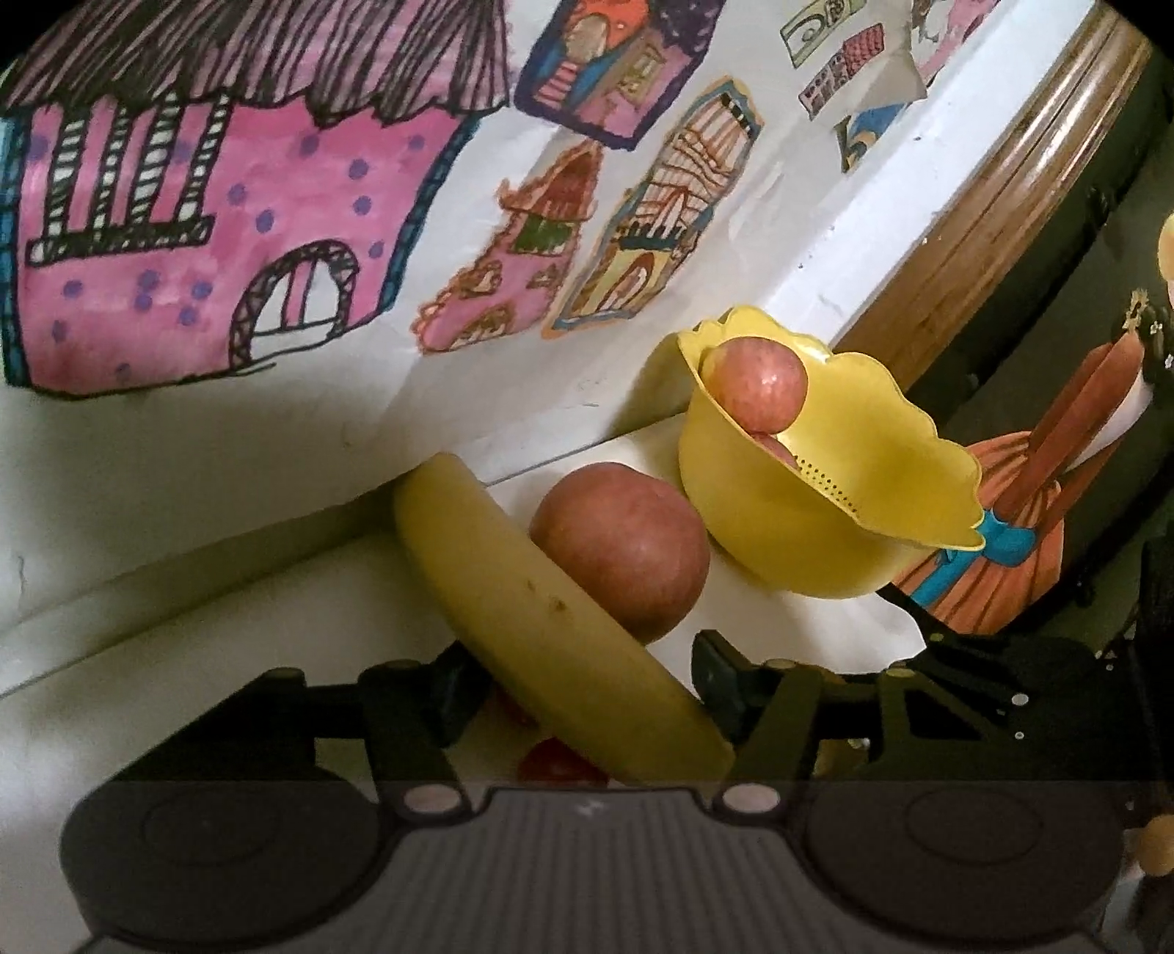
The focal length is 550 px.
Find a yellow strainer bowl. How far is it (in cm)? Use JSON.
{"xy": [771, 529], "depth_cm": 26.9}
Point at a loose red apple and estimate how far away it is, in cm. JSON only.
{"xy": [621, 558], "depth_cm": 17.3}
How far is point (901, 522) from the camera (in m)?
0.335
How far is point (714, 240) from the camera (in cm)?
21.9
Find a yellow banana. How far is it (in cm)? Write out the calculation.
Position in the image: (514, 588)
Opposite edges: (503, 686), (591, 599)
Size in pixels = √((591 − 503)² + (686 − 599)²) = 124 px
Real size ≈ 2.9 cm
Depth = focal length × real size ÷ size in pixels = 550 × 2.9 ÷ 124 = 12.9 cm
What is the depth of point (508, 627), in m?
0.118
